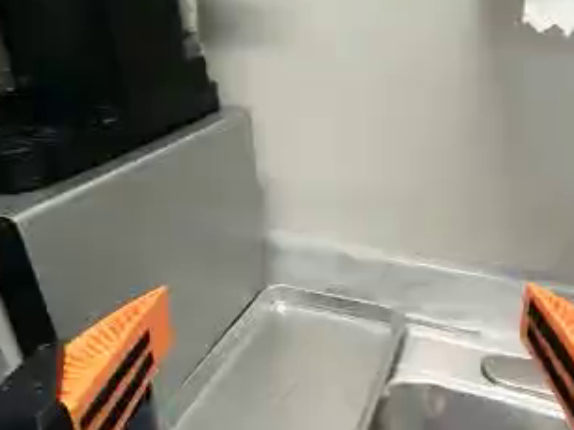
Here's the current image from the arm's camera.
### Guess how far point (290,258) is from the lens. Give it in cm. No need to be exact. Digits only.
72

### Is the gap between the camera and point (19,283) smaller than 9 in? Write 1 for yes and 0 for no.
0

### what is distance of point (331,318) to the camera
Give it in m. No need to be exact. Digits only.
0.67

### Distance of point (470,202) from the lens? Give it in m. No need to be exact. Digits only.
0.58

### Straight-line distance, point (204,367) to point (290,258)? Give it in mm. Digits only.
213

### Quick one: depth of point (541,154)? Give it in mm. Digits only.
514

